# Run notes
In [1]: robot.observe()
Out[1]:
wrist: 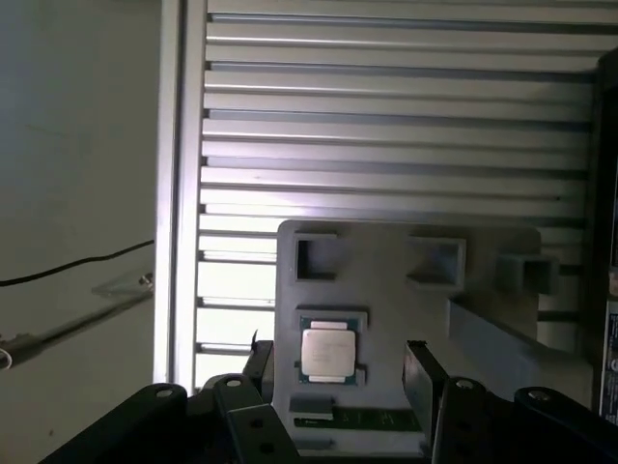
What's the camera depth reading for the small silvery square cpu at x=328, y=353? 30.3 centimeters.
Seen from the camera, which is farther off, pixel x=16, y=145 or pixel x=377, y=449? Pixel x=16, y=145.
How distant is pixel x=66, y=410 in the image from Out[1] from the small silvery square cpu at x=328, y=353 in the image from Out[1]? 128.2 centimeters.
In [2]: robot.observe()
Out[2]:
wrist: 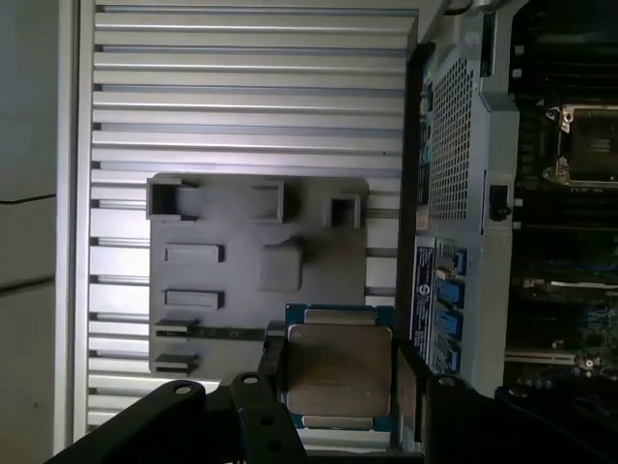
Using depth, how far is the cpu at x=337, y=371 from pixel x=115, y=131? 35.9 centimeters.
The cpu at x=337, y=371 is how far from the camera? 15.7 centimeters.
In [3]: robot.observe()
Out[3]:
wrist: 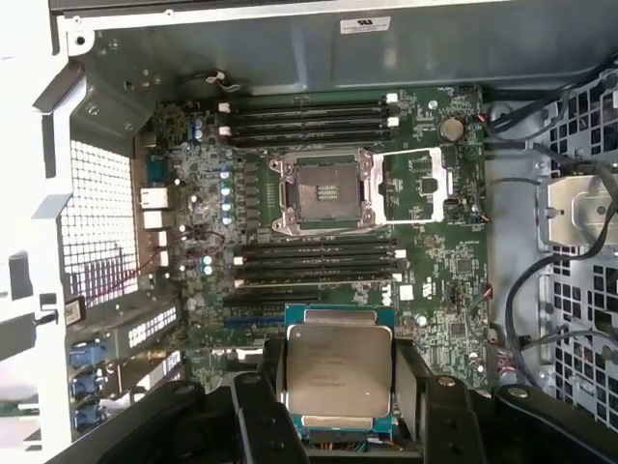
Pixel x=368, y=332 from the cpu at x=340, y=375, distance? 2.1 centimeters.
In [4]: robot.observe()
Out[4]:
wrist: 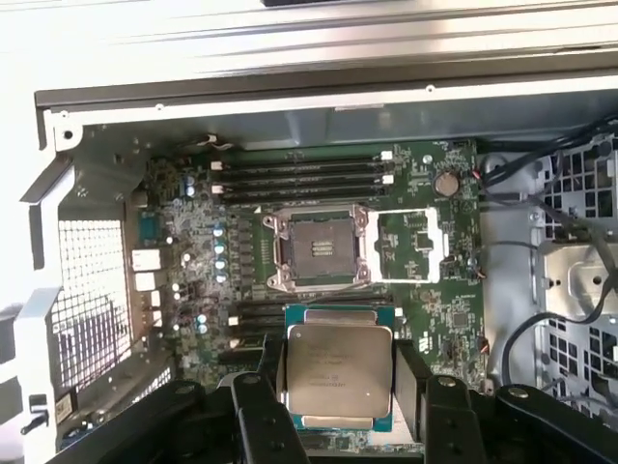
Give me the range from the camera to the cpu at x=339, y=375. 15.6 centimeters.
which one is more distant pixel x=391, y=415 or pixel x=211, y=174 Pixel x=211, y=174.
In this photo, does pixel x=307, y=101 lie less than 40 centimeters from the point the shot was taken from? Yes.
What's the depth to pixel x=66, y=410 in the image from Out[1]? 120.2 centimeters.
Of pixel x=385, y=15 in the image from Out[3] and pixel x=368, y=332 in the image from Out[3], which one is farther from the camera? Pixel x=385, y=15 in the image from Out[3].
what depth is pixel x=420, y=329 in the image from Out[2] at 36.5 centimeters.
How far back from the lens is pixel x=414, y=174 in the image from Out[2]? 36.2 centimeters.
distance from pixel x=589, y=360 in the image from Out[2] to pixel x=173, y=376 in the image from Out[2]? 40.5 centimeters.
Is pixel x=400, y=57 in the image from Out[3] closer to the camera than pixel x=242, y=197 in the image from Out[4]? Yes.
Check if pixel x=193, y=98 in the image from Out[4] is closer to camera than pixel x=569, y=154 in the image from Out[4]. Yes.
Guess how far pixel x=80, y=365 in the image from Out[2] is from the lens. 40.2 centimeters.
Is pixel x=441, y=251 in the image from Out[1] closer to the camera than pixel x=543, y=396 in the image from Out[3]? No.
